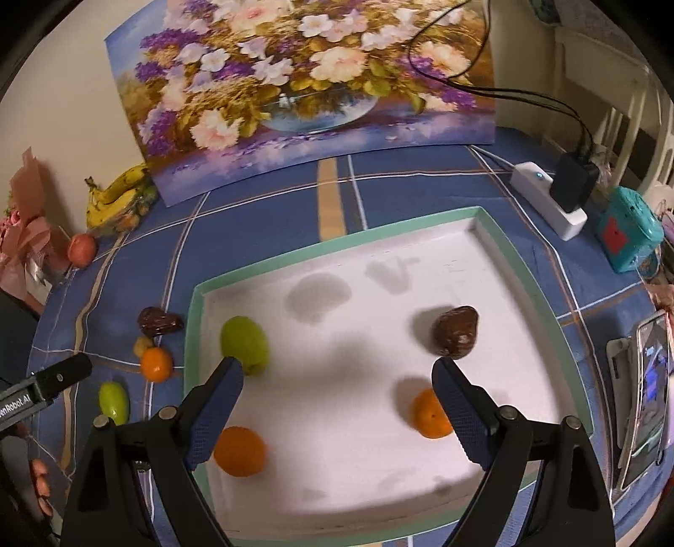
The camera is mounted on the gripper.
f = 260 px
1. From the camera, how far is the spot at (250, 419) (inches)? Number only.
6.8
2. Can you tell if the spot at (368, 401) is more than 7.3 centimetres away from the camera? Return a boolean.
True
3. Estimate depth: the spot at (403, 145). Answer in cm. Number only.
32.8
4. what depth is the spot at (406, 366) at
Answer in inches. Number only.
6.9
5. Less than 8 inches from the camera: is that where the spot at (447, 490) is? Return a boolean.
True
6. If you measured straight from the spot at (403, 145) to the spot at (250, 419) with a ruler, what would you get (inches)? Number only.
15.1
